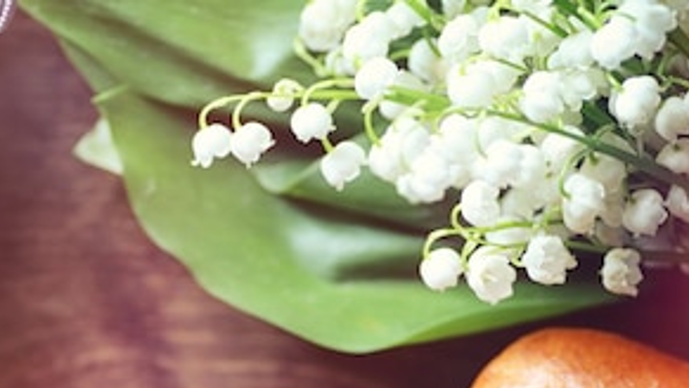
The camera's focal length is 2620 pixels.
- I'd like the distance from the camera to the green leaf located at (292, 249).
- 57.2 cm or so.
